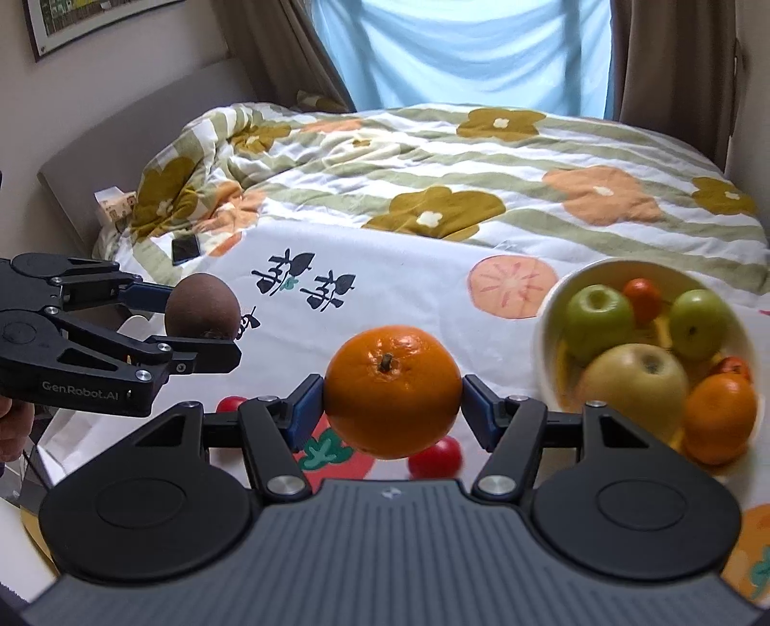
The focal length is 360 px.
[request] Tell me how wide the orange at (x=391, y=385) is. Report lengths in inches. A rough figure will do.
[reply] Best guess: 2 inches.
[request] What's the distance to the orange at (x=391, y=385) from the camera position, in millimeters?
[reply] Depth: 118 millimeters.
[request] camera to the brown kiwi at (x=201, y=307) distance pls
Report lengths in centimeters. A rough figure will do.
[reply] I'd estimate 17 centimeters.
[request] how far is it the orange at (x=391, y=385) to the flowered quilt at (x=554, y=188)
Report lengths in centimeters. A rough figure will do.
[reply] Close to 75 centimeters.
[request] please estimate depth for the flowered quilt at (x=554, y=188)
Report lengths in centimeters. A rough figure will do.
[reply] The flowered quilt at (x=554, y=188) sits about 72 centimeters away.
